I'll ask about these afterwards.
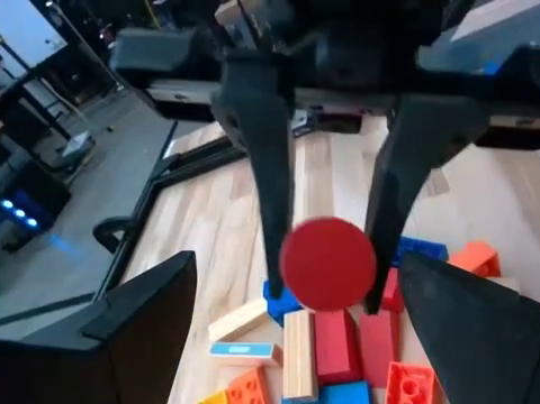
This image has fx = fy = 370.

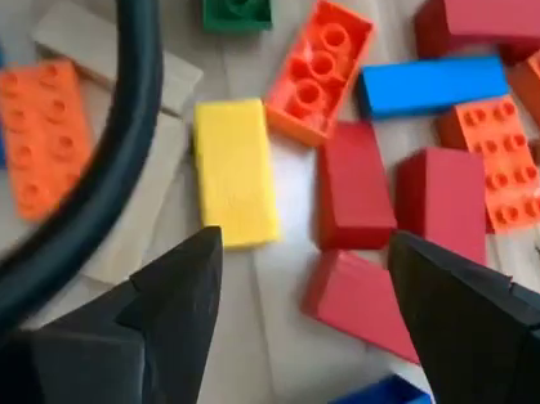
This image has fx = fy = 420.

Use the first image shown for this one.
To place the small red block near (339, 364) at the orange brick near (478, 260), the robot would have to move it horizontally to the right in the image.
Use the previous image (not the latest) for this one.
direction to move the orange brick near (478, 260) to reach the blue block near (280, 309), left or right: left
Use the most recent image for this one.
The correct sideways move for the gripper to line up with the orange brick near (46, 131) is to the left.
